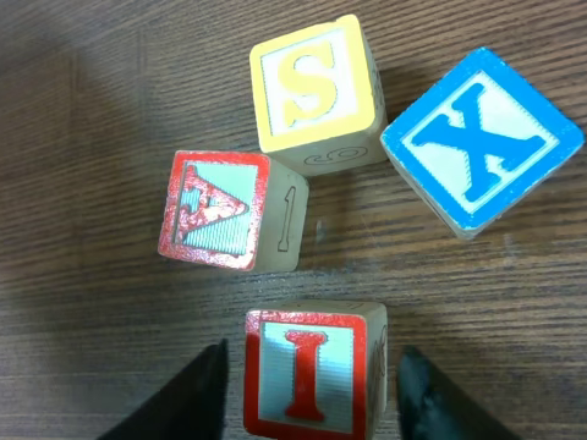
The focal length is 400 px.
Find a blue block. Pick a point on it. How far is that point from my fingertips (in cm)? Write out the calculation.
Where the fingertips would meet: at (312, 364), depth ≈ 9.5 cm
Blue block: at (478, 141), depth ≈ 8.3 cm
Ahead = object depth − fingertip depth = 8.3 − 9.5 = -1.2 cm
Right of the fingertips ≈ 3.5 cm
Down from the fingertips ≈ -5.1 cm
Total distance = √(ahead² + right² + down²) = √((-1.2)² + 3.5² + (-5.1)²) = 6.3 cm
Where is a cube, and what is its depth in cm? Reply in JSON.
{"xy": [314, 75], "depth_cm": 9.7}
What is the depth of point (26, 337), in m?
0.160
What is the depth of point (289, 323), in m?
0.090
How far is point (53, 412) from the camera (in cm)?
15.1
